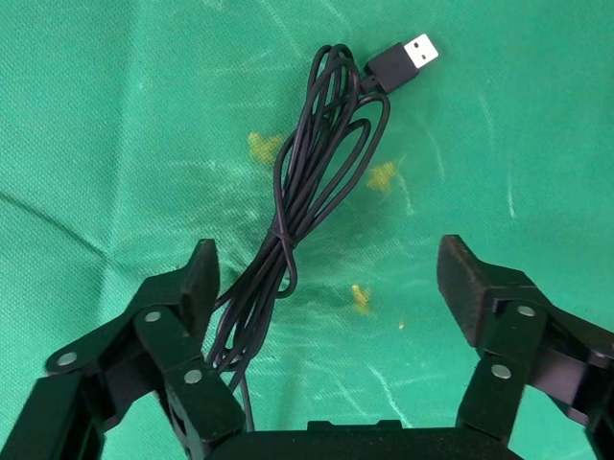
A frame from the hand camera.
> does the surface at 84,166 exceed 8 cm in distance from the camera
yes
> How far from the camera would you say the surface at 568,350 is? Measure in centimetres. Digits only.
10.2
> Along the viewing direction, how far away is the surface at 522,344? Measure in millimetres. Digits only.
95
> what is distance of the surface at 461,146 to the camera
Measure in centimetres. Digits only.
20.3
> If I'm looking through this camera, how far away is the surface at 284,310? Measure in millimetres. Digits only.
198
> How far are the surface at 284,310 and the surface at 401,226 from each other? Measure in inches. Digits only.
2.7
